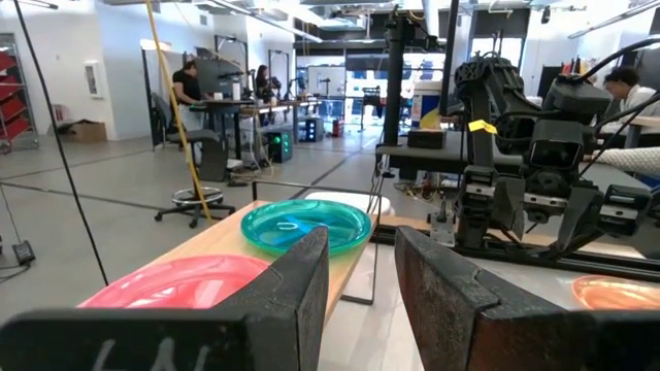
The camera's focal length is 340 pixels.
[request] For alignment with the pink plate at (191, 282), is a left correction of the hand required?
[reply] Yes
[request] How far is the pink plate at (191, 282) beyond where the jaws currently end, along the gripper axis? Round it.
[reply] 0.15 m
